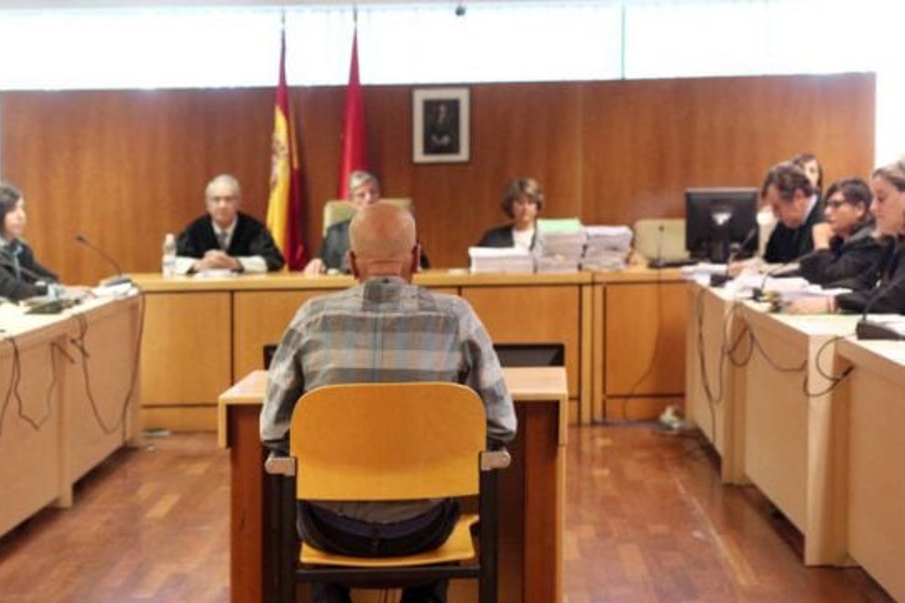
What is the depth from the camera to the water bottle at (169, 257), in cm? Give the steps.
Edges: (170, 232), (168, 277)
Actual span across the line of sight: about 23.7 cm
Span in pixels = sqrt((170 - 168)^2 + (277 - 232)^2) = 45 px
Focal length: about 1650 px
Distance from the camera = focal length * actual span / span in pixels = 1650 * 23.7 / 45 = 869.0 cm
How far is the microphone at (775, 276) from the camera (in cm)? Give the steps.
Edges: (758, 271), (800, 270)
Actual span across the line of sight: about 19.1 cm
Span in pixels = sqrt((800 - 758)^2 + (271 - 270)^2) = 42 px
Distance from the camera = focal length * actual span / span in pixels = 1650 * 19.1 / 42 = 750.4 cm
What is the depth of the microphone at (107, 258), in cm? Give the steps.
Edges: (81, 234), (122, 283)
Actual span across the line of sight: about 31.6 cm
Span in pixels = sqrt((122 - 81)^2 + (283 - 234)^2) = 64 px
Distance from the camera = focal length * actual span / span in pixels = 1650 * 31.6 / 64 = 814.7 cm
